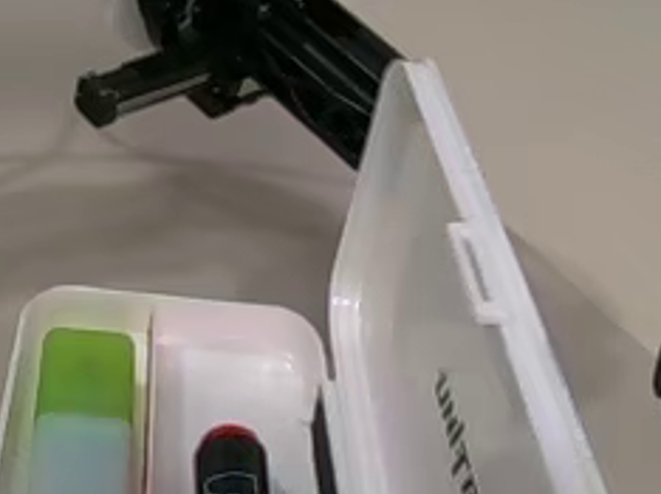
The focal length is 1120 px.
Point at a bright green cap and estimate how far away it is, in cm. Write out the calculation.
Pixel: (88, 368)
Endpoints: (42, 370), (135, 377)
Apparent size = sqrt((135 - 42)**2 + (377 - 370)**2) = 93 px
Real size ~ 2.6 cm
Depth = focal length * real size / apparent size = 1120 * 2.6 / 93 = 31.3 cm
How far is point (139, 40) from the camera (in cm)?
33.4
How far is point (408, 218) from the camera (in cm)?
25.6
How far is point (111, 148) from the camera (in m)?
0.447
